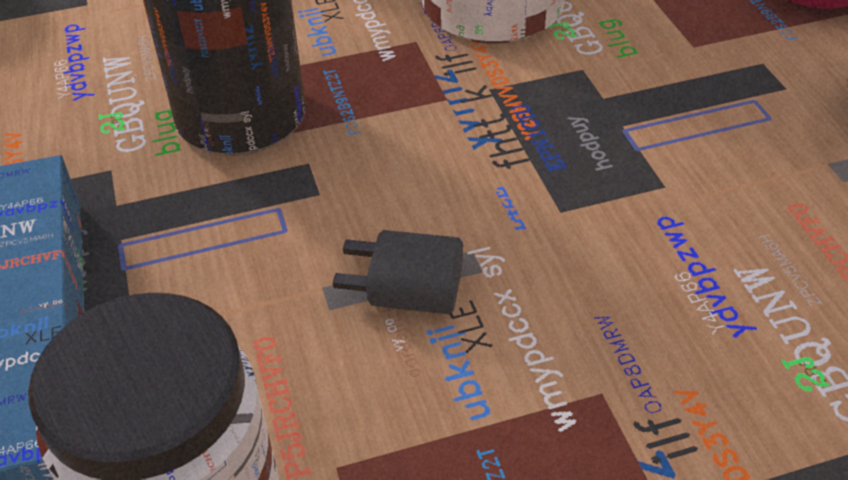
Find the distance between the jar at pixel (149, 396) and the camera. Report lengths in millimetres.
About 313 mm.
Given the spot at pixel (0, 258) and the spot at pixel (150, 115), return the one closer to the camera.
The spot at pixel (0, 258), I think.
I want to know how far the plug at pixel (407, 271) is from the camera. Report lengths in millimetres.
It's roughly 463 mm from the lens.
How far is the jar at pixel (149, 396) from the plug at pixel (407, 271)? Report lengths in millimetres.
That's roughly 172 mm.
